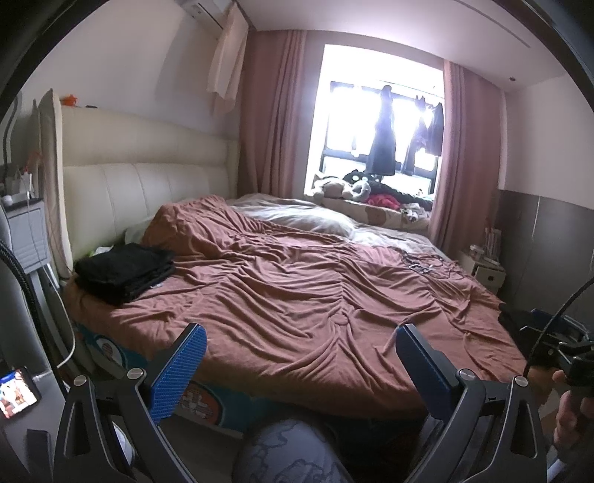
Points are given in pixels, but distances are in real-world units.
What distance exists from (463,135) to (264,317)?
2.10 metres

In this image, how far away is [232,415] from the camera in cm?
40.9

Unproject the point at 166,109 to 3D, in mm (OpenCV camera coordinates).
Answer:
(-729, -811, 915)

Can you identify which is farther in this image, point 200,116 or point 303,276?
point 200,116

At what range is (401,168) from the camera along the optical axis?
2.21 meters

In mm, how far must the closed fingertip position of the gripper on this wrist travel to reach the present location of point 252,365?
305

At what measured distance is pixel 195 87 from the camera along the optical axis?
40.90 inches

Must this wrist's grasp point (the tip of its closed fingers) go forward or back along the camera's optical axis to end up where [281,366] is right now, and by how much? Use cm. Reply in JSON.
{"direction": "forward", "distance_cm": 25.1}

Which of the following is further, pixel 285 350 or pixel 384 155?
pixel 384 155

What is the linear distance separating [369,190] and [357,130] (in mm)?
768

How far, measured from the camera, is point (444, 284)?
79.3 centimetres

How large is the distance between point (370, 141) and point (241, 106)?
138.4cm

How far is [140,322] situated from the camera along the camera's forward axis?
0.41 metres

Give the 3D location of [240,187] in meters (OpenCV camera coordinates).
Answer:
(-0.519, -0.611, 1.921)

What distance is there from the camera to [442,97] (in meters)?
1.60

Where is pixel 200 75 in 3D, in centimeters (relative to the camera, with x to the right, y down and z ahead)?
(-62.4, -115.0, 101.5)

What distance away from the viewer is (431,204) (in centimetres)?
190.0

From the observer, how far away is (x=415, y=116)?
6.002ft

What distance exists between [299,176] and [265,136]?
467mm

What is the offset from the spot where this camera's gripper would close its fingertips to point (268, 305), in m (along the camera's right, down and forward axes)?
(-0.073, 0.086, 0.422)

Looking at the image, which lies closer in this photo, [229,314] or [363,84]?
[229,314]

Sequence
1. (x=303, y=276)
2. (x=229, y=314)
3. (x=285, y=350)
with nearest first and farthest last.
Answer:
(x=285, y=350), (x=229, y=314), (x=303, y=276)

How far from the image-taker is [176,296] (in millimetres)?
530

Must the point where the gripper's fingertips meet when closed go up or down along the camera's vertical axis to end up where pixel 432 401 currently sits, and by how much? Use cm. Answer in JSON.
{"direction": "down", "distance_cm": 2.6}

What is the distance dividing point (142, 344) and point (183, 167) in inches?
46.19

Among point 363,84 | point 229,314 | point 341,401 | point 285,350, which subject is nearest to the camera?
point 341,401

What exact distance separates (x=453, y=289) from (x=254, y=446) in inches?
35.25
